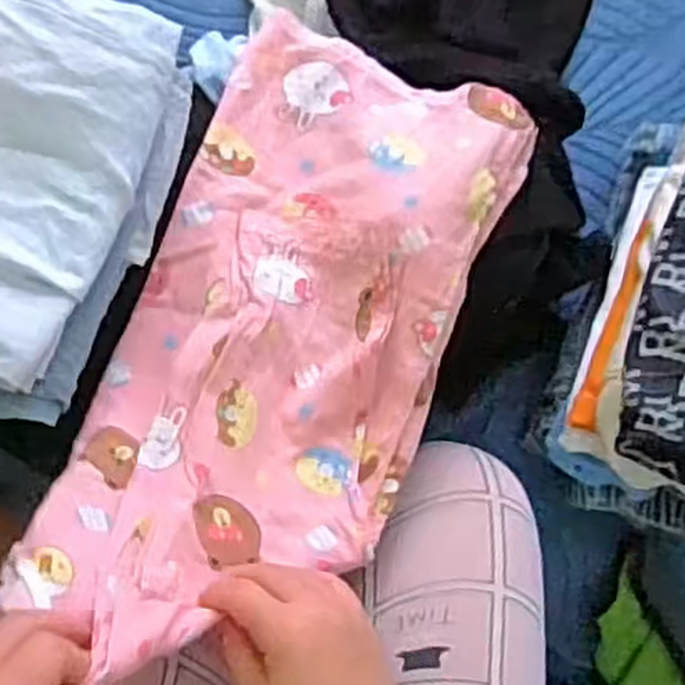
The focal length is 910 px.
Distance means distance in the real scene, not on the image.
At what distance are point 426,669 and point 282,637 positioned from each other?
0.472 feet

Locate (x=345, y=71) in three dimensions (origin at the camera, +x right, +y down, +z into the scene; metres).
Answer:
(-0.002, -0.185, 0.705)

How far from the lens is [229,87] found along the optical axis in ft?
2.229

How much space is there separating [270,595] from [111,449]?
0.148 metres

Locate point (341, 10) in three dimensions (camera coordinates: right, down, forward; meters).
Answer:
(-0.007, -0.260, 0.816)

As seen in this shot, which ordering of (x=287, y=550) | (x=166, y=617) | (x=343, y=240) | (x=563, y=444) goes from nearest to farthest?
(x=166, y=617)
(x=287, y=550)
(x=343, y=240)
(x=563, y=444)

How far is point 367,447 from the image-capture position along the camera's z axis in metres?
0.615

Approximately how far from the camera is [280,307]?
0.625 m

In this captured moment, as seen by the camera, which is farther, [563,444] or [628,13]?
[628,13]

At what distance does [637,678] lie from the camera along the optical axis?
2.369 feet

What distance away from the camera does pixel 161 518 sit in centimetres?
53.0

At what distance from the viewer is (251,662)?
18.73 inches

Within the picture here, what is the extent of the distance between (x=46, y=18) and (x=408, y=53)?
331 millimetres

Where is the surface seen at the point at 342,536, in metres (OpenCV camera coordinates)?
(0.000, 0.127, 0.585)

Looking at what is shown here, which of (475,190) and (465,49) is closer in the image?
(475,190)

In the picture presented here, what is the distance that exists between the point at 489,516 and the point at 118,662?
0.300 meters

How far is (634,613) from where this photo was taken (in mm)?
728

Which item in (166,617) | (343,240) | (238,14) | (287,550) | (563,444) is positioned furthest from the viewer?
(238,14)

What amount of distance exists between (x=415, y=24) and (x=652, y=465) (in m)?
0.412

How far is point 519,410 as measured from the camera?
0.749m

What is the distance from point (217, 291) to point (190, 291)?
0.020 m

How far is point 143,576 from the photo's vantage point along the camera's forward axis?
494mm
